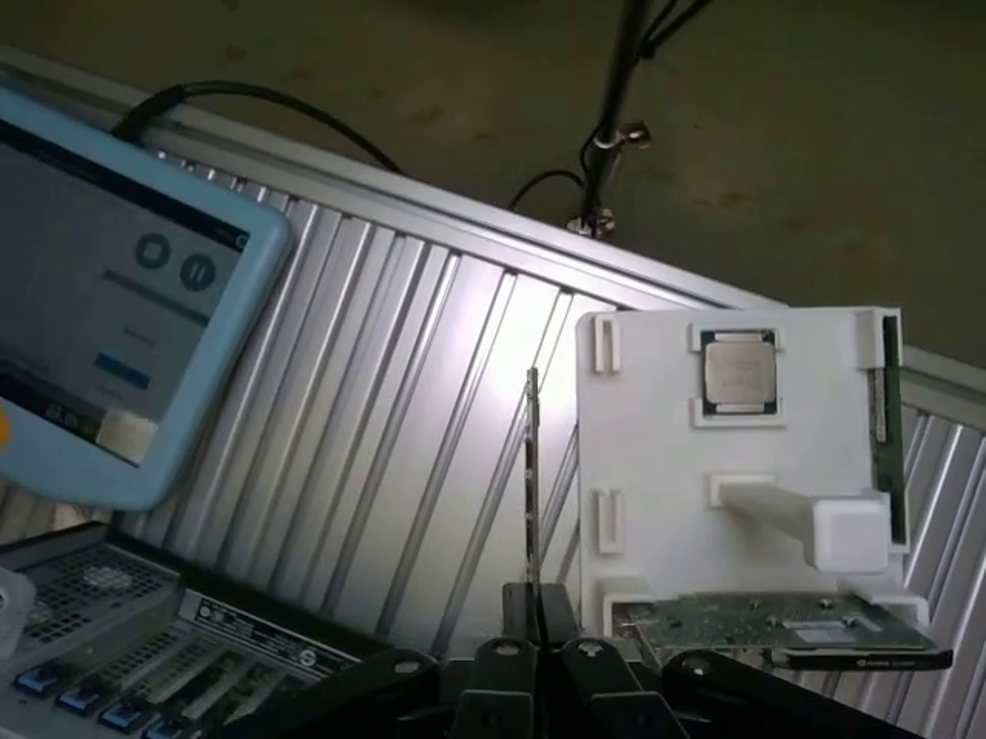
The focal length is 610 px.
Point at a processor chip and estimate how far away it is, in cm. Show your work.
Pixel: (737, 357)
Edges: (738, 332), (740, 414)
Size in the image = √((740 − 738)² + (414 − 332)²) = 82 px
Actual size ≈ 5.1 cm
Distance from the camera = focal length × actual size / size in the image = 610 × 5.1 / 82 = 37.9 cm
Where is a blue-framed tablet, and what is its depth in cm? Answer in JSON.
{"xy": [139, 268], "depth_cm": 38.9}
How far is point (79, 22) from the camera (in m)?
1.362
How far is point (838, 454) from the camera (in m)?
0.377
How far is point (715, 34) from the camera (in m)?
1.291
